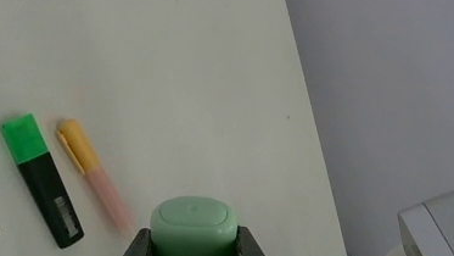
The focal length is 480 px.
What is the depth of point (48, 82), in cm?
39.5
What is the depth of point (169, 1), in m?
0.541
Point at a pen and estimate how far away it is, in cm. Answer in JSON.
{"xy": [72, 137], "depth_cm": 38.3}
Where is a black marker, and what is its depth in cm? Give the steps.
Pixel: (23, 137)
Opposite edges: (15, 119), (71, 243)
Size in the image = sqrt((71 - 15)**2 + (243 - 119)**2) = 136 px
Real size ~ 10.3 cm
Distance from the camera = focal length * real size / size in the image = 480 * 10.3 / 136 = 36.4 cm
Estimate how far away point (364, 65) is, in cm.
77.5
